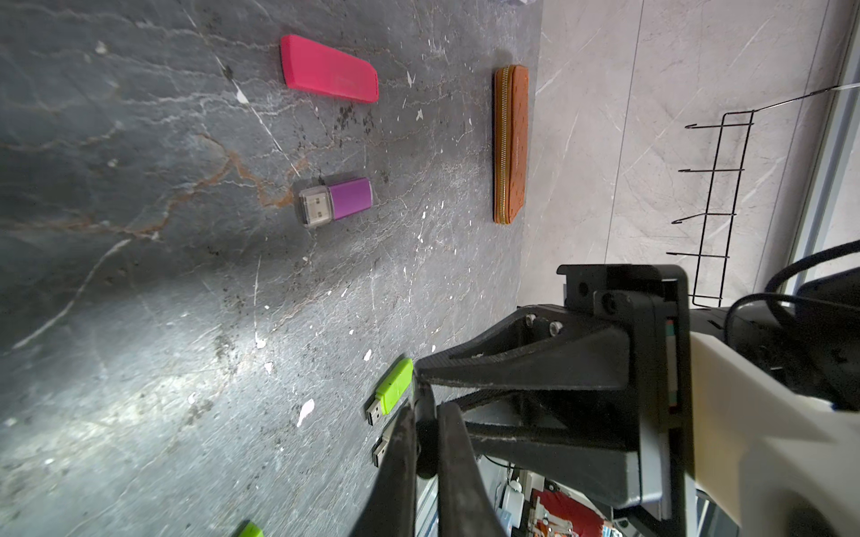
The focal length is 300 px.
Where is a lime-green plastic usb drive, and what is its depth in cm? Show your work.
Location: (392, 386)
Opposite edges: (369, 421), (410, 359)
Apparent size = sqrt((410 - 369)^2 + (421 - 359)^2) = 74 px
True size: about 5.3 cm
Depth = focal length * true size / apparent size = 300 * 5.3 / 74 = 21.5 cm
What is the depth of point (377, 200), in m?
0.193
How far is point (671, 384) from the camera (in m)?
0.110
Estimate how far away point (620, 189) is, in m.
0.650
